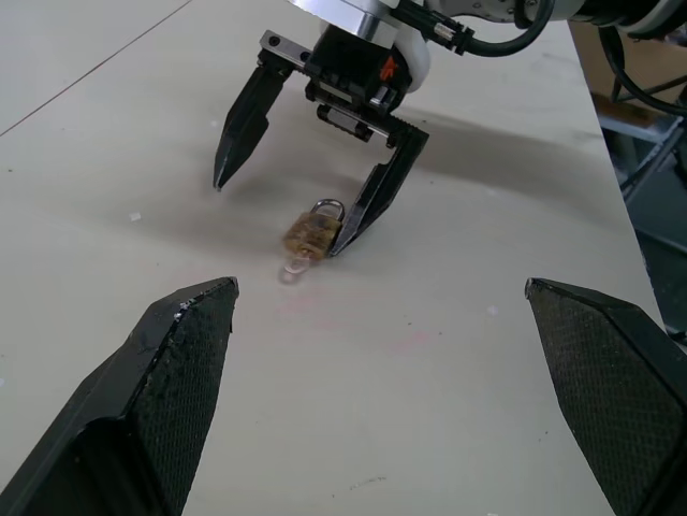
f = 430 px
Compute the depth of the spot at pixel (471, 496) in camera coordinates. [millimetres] 146
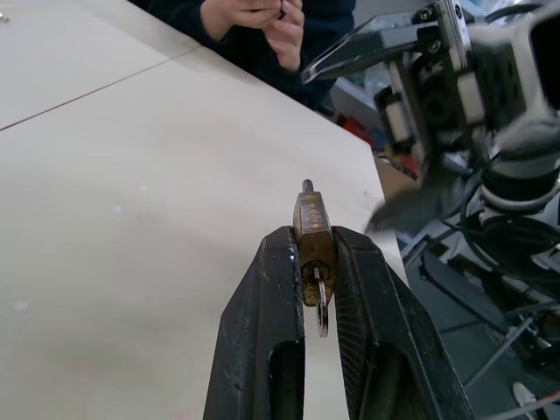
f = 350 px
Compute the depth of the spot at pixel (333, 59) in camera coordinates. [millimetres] 134
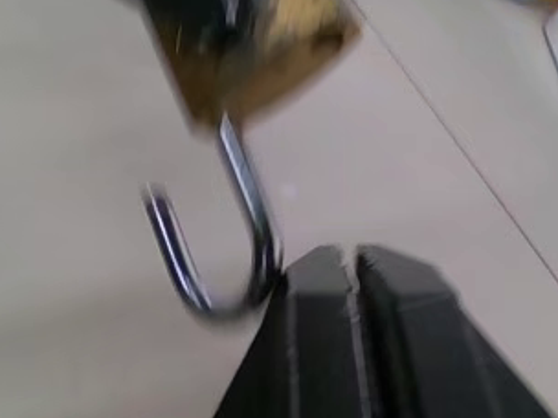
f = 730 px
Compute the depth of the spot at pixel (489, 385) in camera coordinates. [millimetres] 67
